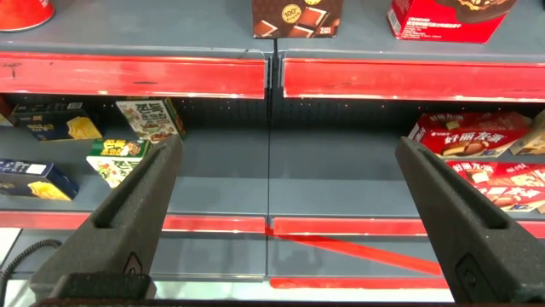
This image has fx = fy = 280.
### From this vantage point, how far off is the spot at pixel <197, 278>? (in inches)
34.6 inches

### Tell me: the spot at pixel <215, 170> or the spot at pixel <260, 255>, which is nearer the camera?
the spot at pixel <215, 170>

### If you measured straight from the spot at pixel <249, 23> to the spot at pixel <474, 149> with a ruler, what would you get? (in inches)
25.1 inches

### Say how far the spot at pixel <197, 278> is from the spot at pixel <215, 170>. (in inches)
17.1 inches

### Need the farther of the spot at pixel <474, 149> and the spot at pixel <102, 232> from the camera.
the spot at pixel <474, 149>

